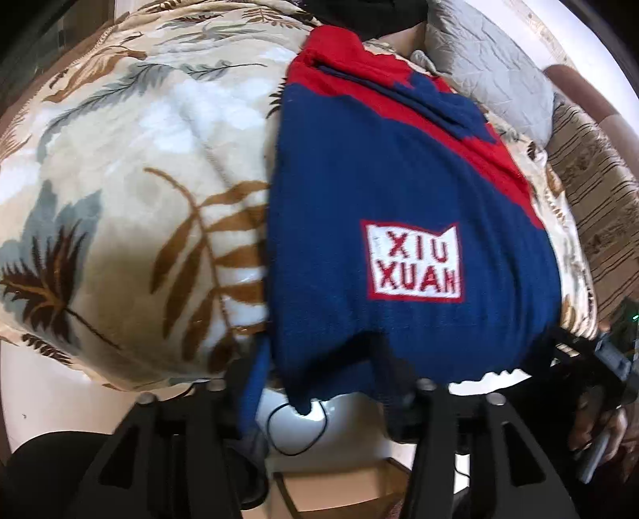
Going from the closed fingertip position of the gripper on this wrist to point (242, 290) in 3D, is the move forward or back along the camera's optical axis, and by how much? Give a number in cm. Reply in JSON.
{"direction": "back", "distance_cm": 2.2}

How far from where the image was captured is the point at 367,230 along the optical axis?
4.97 inches

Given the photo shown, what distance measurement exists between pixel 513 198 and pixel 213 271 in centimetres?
35.6

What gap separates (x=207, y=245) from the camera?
0.10 meters

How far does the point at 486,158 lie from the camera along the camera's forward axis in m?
0.25

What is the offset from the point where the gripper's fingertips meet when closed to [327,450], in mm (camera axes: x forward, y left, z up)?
(348, -22, -387)

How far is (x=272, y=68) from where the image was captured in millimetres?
174

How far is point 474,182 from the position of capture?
6.57 inches

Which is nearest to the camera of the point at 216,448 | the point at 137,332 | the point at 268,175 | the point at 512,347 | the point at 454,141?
the point at 216,448

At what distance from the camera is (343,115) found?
155 millimetres

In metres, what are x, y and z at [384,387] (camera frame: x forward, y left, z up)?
(0.081, -0.024, -0.041)

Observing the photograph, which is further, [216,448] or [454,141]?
[454,141]

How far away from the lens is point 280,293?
10.6 cm

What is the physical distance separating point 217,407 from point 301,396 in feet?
0.18

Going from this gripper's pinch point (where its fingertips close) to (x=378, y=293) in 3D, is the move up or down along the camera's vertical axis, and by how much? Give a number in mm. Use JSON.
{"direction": "up", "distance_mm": 25}

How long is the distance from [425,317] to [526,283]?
0.13m

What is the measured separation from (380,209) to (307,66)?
0.20 meters

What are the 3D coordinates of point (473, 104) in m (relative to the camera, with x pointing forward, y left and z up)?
(0.270, -0.258, 0.284)

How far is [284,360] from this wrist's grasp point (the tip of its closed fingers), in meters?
0.03

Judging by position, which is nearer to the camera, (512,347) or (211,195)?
(211,195)

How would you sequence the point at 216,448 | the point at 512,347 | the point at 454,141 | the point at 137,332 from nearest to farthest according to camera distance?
the point at 216,448 < the point at 137,332 < the point at 512,347 < the point at 454,141

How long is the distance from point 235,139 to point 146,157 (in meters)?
0.06

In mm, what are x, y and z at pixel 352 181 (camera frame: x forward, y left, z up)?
(132, -19, 54)

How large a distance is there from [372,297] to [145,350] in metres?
0.12

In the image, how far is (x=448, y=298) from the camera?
135mm

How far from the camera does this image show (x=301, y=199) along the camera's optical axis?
11.6cm

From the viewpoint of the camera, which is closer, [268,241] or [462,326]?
[268,241]
